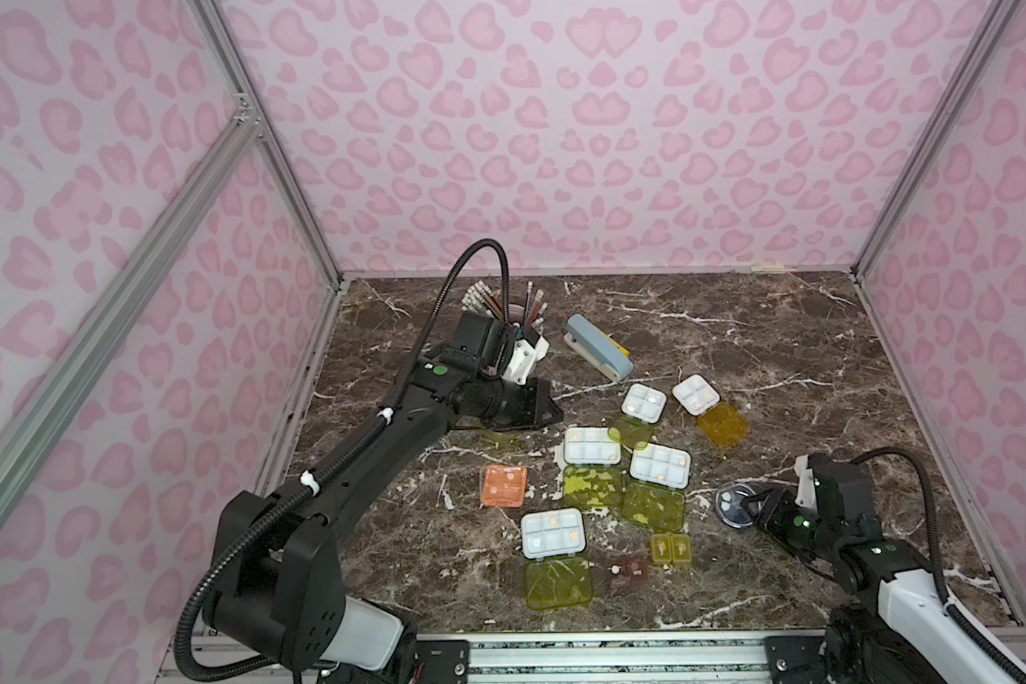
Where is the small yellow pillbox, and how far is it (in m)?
(666, 547), 0.839 m
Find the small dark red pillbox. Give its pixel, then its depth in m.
(627, 568), 0.841 m
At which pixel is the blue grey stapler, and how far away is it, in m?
(587, 339), 1.052 m
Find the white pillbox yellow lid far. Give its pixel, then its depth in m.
(725, 426), 0.992 m
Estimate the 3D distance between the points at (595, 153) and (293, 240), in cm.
63.5
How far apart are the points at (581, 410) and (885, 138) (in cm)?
75.4
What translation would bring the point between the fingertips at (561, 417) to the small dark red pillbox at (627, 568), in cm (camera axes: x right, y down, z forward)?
9.9, 23.1, 1.8
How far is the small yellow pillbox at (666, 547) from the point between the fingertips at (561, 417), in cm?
25.5
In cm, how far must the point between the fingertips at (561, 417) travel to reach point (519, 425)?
10.6
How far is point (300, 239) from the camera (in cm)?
114.6
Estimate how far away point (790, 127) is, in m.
1.02
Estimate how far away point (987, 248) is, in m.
0.92
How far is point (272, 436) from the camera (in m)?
1.04
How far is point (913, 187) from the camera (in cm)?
106.8
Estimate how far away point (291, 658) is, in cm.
42.2
